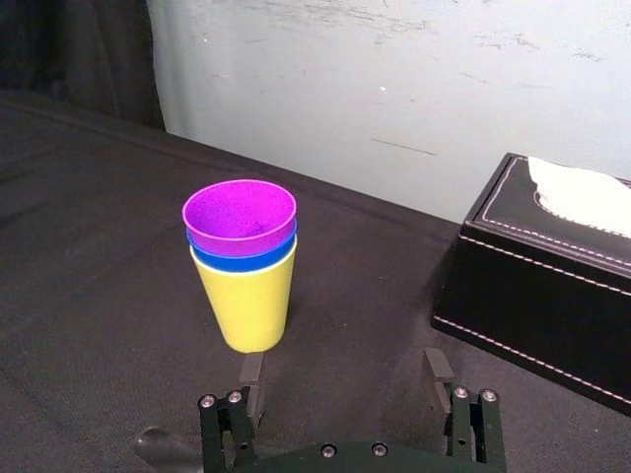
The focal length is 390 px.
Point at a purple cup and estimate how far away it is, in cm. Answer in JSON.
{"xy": [244, 217], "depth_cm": 25.0}
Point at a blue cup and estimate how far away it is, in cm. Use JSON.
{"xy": [257, 261], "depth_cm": 20.9}
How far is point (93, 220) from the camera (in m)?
0.39
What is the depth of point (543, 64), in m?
0.50
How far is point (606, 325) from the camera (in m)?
0.21
